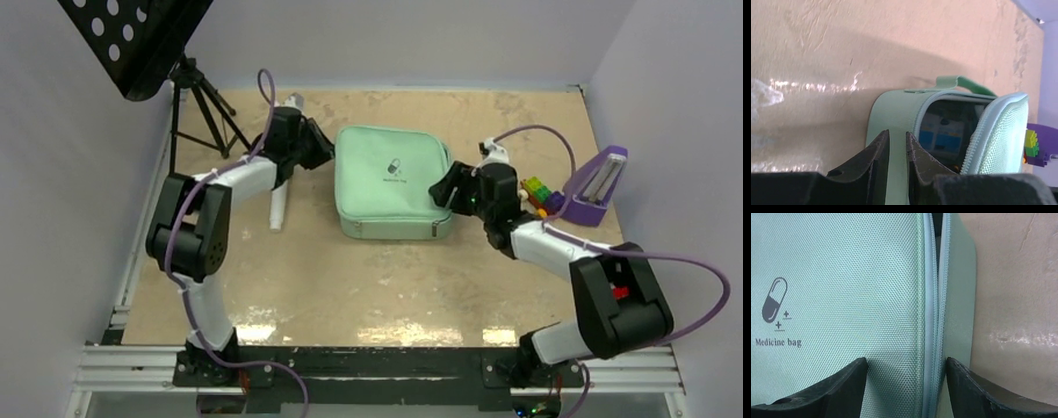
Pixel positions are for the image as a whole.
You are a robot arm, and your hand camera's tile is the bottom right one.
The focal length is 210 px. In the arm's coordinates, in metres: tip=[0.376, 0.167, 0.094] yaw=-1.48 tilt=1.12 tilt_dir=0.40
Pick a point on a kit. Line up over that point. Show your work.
Kit: pixel (840, 287)
Spot straight below the gripper: (906, 362)
Error right in the image ≈ -0.041 m
Error up in the image ≈ 0.056 m
Image right, in the arm's axes = (cos(yaw), sin(yaw)) = (cos(-1.48), sin(-1.48)) = (0.091, -0.996)
Image up, in the arm's axes = (-sin(yaw), cos(yaw)) = (0.996, 0.091)
Move = error right · image right + error up · image up = -0.041 · (0.091, -0.996) + 0.056 · (0.996, 0.091) = (0.052, 0.046) m
Target = tip + move = (0.376, 0.167) + (0.052, 0.046) = (0.428, 0.213) m
Distance to move = √(0.052² + 0.046²) = 0.069 m
Lined up before moving (within 0.02 m)? 0.069 ≥ 0.02, so no
